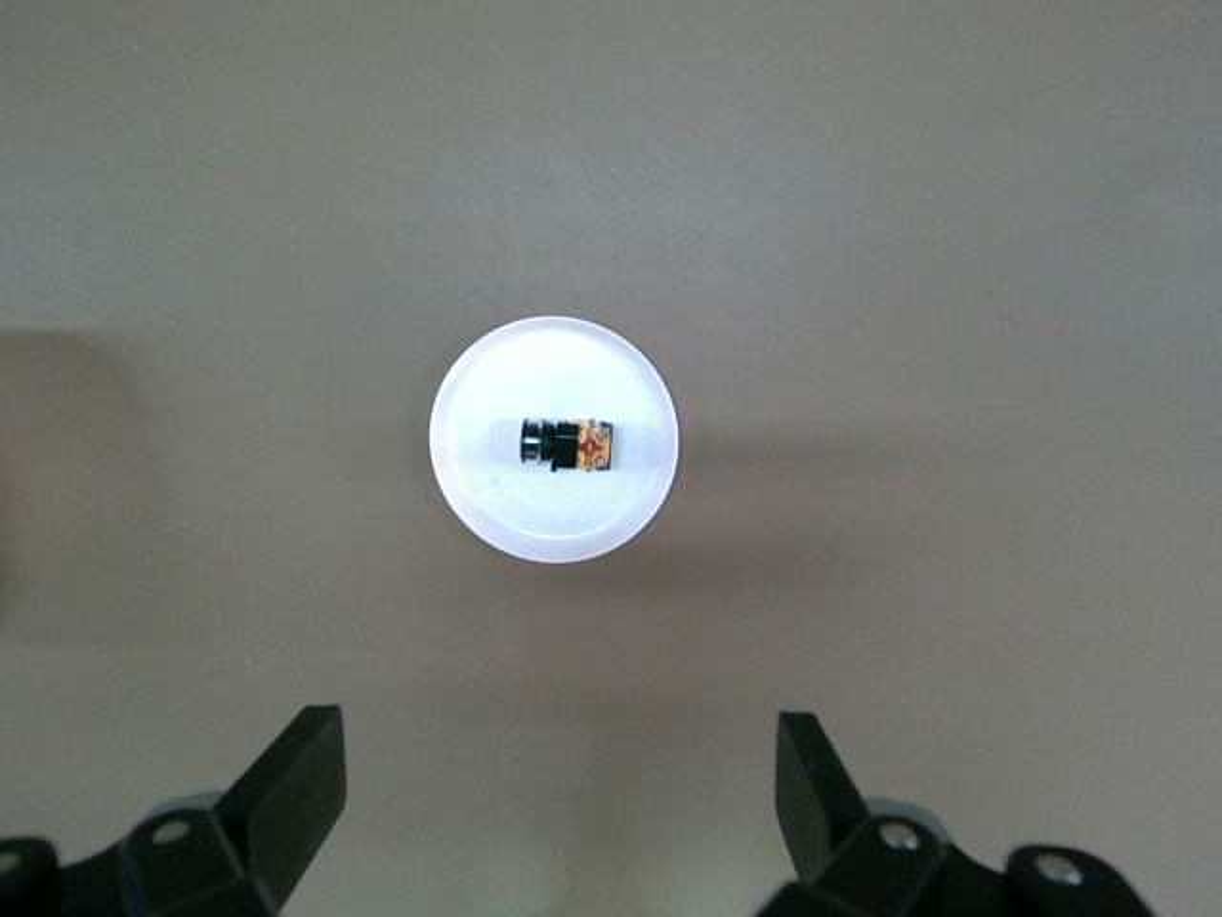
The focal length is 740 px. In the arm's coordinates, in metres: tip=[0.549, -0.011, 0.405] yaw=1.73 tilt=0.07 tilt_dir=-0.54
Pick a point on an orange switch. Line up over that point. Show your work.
Orange switch: pixel (568, 446)
Going straight down, the gripper lands at: (618, 451)
Offset right in the picture ≈ -0.035 m
Offset up in the picture ≈ 0.008 m
Picture right, in the arm's axes = (cos(yaw), sin(yaw)) = (cos(1.73), sin(1.73)) = (-0.159, 0.987)
Picture up, in the arm's axes = (-sin(yaw), cos(yaw)) = (-0.987, -0.159)
Move = offset right × picture right + offset up × picture up = -0.035 × (-0.159, 0.987) + 0.008 × (-0.987, -0.159) = (-0.002, -0.036) m
Goal = tip + move = (0.549, -0.011) + (-0.002, -0.036) = (0.547, -0.047) m
Length of the move = √((-0.002)² + (-0.036)²) = 0.036 m
Lined up before the move (within 0.02 m)? 0.036 ≥ 0.02, so no
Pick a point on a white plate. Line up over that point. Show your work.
White plate: pixel (554, 545)
Going straight down, the gripper lands at: (618, 451)
Offset right in the picture ≈ -0.050 m
Offset up in the picture ≈ -0.073 m
Picture right, in the arm's axes = (cos(yaw), sin(yaw)) = (cos(1.73), sin(1.73)) = (-0.159, 0.987)
Picture up, in the arm's axes = (-sin(yaw), cos(yaw)) = (-0.987, -0.159)
Move = offset right × picture right + offset up × picture up = -0.050 × (-0.159, 0.987) + (-0.073) × (-0.987, -0.159) = (0.080, -0.038) m
Goal = tip + move = (0.549, -0.011) + (0.080, -0.038) = (0.629, -0.049) m
Length of the move = √(0.080² + (-0.038)²) = 0.089 m
Lined up before the move (within 0.02 m)? 0.089 ≥ 0.02, so no
